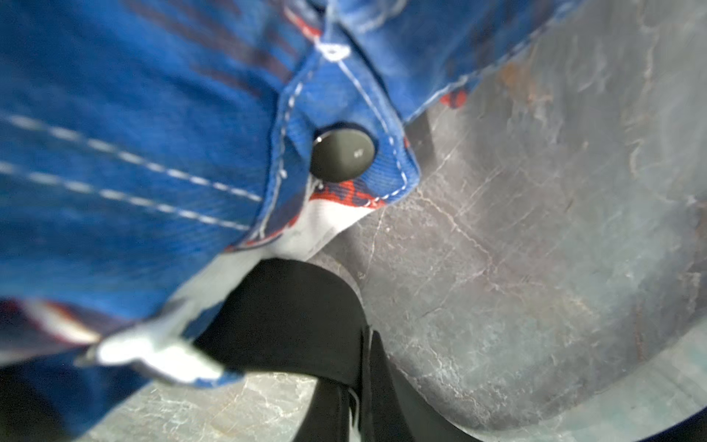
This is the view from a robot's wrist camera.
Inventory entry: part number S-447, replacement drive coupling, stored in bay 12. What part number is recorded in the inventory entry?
The recorded part number is S-447.

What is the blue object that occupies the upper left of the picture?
It is a blue denim item, apparently a garment.

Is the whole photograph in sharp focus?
No, parts of the photograph are blurred, including the fabric at the left edge.

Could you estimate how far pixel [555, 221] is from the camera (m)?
0.103

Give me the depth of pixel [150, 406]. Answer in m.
0.112

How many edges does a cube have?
A cube has twelve edges.

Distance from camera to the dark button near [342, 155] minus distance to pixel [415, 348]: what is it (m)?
-0.055

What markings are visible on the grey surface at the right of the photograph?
Thin, pale, crack-like lines.

